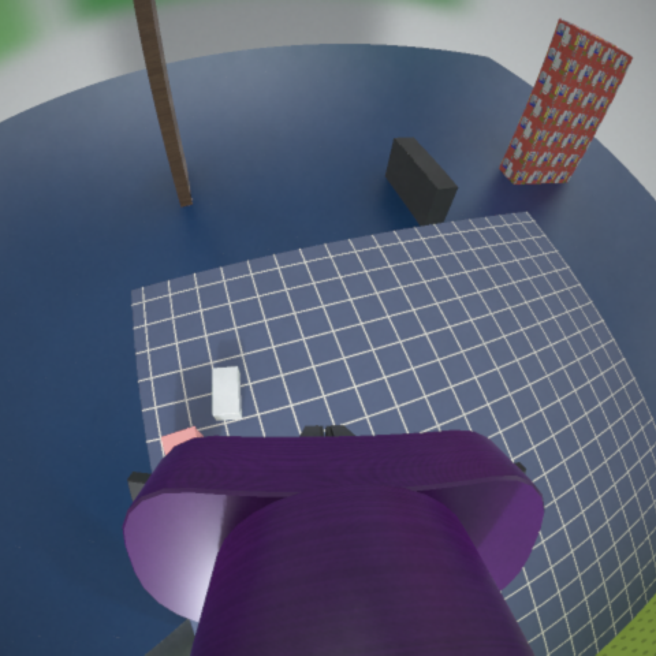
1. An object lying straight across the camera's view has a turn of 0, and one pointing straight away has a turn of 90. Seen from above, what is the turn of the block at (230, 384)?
roughly 82 deg
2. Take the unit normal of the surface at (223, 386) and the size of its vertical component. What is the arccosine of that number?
roughly 0 deg
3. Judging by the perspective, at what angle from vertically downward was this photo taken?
roughly 30 deg
